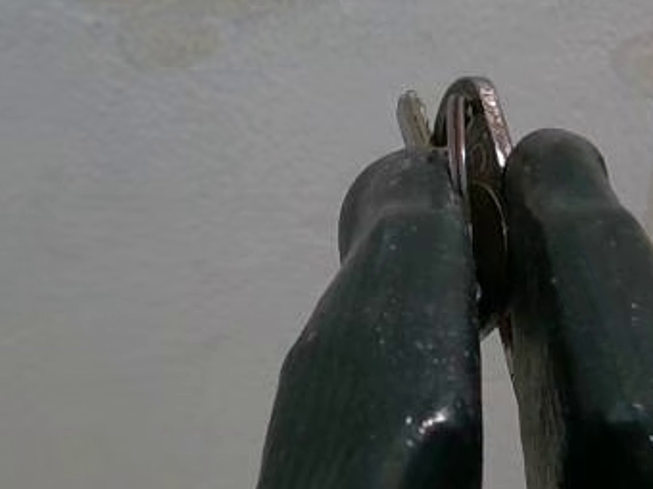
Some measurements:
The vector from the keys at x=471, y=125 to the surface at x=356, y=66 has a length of 22.1 centimetres.
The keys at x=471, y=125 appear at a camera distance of 9.9 centimetres.
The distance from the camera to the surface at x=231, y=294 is 37.6 centimetres.
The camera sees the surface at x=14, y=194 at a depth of 34.9 centimetres.
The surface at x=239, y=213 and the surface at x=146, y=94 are 6.5 centimetres apart.
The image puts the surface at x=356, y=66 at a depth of 31.2 centimetres.
